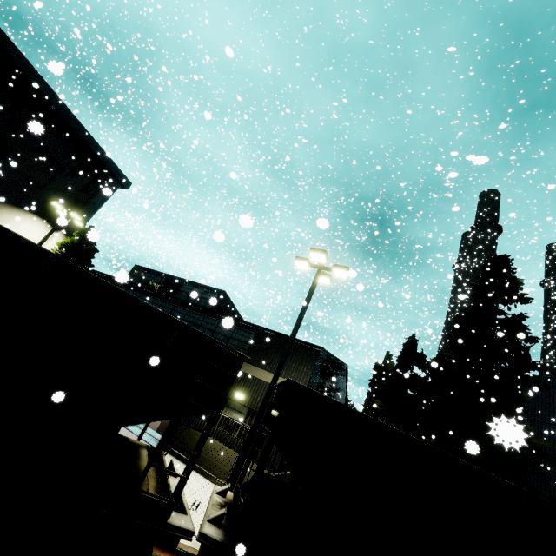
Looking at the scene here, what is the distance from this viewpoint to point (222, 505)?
6.24 m

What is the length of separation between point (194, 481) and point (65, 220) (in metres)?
12.4

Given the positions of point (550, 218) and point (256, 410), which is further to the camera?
point (256, 410)

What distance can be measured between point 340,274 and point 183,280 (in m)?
16.5

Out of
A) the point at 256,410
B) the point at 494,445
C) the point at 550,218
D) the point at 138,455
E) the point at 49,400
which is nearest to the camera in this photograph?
the point at 49,400

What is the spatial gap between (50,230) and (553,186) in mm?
25937

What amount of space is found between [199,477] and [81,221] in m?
19.2

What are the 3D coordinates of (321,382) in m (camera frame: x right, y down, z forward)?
(2.73, 6.52, 17.31)

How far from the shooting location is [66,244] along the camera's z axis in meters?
18.9

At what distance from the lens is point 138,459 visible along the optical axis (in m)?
5.81

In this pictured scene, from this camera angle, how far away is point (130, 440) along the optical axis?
6.70m

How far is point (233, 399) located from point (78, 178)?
20983mm

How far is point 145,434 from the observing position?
1529 centimetres

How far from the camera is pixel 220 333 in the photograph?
56.6 ft

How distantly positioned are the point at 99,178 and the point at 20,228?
6.94 m

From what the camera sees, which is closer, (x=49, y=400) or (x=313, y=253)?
(x=49, y=400)

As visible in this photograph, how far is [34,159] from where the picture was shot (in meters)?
19.5

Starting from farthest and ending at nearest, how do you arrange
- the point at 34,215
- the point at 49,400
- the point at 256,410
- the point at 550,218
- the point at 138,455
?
the point at 34,215 > the point at 256,410 > the point at 550,218 > the point at 138,455 > the point at 49,400

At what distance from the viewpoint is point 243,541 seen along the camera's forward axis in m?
4.74

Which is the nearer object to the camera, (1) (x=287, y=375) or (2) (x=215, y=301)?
(2) (x=215, y=301)

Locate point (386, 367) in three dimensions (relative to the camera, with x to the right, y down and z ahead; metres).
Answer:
(10.99, 9.14, 28.25)

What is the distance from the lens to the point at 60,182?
69.1 ft

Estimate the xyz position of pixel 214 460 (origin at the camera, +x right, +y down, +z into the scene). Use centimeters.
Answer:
(-308, 879, 1343)
